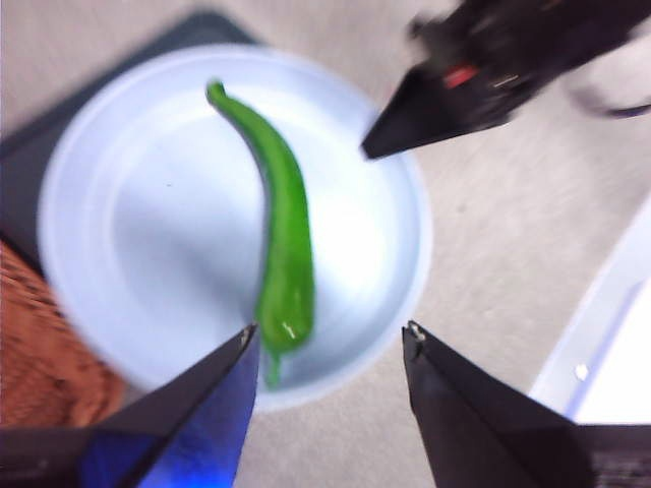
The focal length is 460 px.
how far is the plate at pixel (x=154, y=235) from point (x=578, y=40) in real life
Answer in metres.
0.240 metres
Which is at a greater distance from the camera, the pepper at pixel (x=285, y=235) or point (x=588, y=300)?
point (x=588, y=300)
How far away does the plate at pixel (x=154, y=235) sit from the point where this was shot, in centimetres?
27.7 centimetres
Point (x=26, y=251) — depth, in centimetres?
31.1 centimetres
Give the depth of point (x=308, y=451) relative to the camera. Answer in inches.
12.4 inches
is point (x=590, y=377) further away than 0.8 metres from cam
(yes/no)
no
